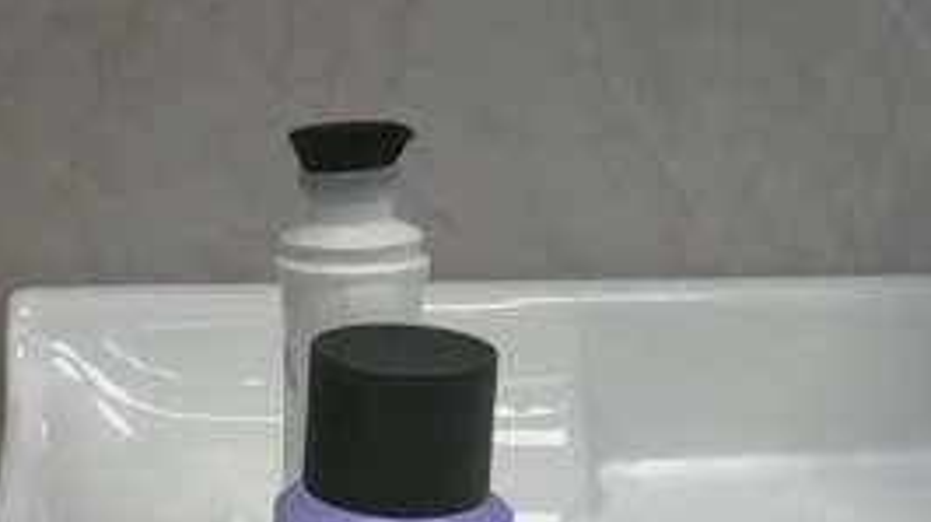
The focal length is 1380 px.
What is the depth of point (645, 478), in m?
0.536
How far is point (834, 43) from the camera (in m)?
0.533
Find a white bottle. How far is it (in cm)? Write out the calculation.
Pixel: (348, 264)
Opposite edges: (282, 301), (422, 299)
Span in the image = √((422 - 282)² + (301 - 299)²) = 140 px
Physical span ≈ 3.6 cm
Distance from the camera = focal length × physical span / span in the image = 1380 × 3.6 / 140 = 35.5 cm
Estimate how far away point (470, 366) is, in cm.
24.1
